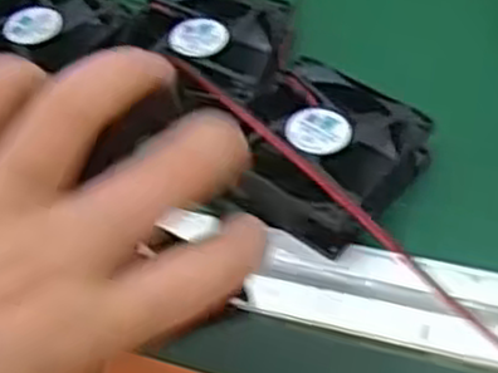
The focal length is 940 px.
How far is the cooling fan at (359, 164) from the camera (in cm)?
43.6
